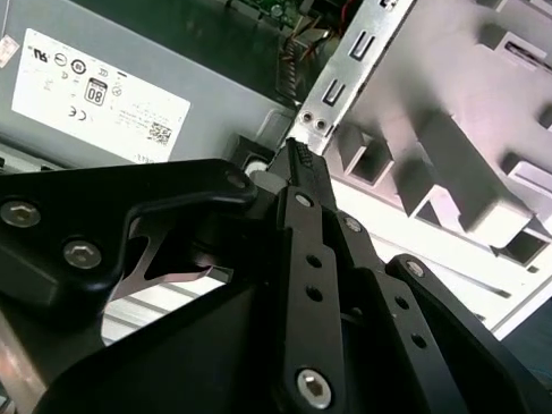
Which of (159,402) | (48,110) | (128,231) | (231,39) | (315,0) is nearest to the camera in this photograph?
(159,402)

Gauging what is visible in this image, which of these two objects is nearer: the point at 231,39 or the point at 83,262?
the point at 83,262

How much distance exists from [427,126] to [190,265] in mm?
306

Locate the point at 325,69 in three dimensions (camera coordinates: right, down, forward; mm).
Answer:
(21, -57, 186)

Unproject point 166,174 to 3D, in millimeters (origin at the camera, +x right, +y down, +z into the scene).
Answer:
(-26, -8, 106)

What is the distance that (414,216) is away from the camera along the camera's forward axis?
0.374m

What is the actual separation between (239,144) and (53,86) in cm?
9.1

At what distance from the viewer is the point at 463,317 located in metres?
0.109

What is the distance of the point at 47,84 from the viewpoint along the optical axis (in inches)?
8.02

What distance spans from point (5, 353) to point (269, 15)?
0.971ft

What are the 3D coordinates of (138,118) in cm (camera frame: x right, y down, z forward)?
(-6.6, -4.2, 21.2)

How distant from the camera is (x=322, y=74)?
187 millimetres

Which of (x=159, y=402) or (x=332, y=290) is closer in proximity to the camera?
(x=159, y=402)

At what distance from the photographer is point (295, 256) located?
9.5 cm

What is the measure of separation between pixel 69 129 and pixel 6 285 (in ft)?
0.531

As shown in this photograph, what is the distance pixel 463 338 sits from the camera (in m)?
0.103

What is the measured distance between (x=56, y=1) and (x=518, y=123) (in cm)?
34.4

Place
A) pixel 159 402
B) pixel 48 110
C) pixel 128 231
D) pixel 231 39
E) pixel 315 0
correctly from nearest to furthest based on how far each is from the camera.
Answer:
1. pixel 159 402
2. pixel 128 231
3. pixel 315 0
4. pixel 48 110
5. pixel 231 39

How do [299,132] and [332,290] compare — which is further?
[299,132]

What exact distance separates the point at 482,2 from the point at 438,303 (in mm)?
267

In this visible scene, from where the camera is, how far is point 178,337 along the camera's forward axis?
0.239ft

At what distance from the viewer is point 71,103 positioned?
20.9 cm

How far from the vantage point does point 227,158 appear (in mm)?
221
